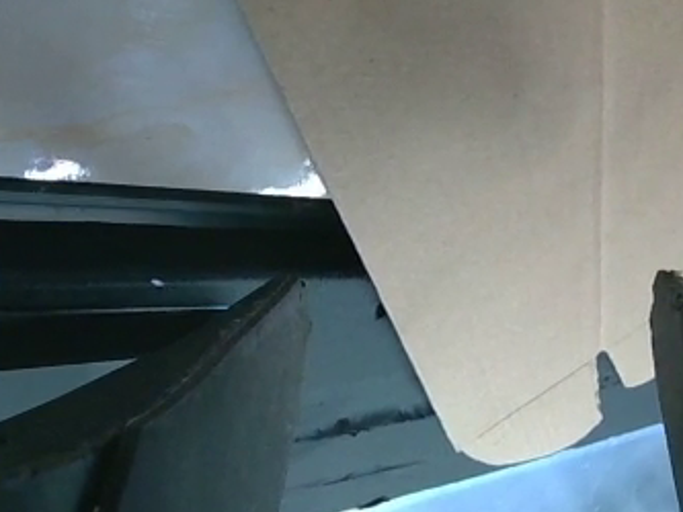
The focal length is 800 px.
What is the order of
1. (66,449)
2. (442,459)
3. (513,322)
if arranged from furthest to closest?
(442,459) > (513,322) > (66,449)

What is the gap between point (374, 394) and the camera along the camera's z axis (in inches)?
8.95

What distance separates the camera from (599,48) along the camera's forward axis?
15.1 centimetres

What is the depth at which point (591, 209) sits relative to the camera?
203 millimetres

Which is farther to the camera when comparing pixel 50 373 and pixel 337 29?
pixel 50 373

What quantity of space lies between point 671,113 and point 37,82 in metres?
0.14

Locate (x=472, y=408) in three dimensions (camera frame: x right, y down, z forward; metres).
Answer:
(0.044, 0.051, 0.271)

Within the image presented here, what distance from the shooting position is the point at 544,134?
166mm

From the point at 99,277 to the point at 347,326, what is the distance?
66 mm

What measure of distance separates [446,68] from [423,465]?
0.18 metres

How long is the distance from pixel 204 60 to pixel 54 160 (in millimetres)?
26

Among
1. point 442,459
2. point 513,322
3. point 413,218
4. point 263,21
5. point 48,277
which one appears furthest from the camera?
point 442,459

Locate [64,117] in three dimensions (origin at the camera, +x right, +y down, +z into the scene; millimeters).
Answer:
(-37, -19, 115)

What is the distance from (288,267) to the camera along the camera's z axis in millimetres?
168

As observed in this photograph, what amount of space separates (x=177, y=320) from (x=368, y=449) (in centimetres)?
10.7

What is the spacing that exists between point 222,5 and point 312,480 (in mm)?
171

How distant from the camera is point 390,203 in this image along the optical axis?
162 millimetres

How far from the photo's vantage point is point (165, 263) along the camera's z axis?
151 mm

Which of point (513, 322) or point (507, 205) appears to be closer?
point (507, 205)

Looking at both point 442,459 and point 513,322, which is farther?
point 442,459

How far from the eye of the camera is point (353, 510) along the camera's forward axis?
286 mm

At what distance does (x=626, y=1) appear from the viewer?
0.469 ft

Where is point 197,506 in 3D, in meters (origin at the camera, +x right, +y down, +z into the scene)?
(-0.016, 0.029, 0.099)
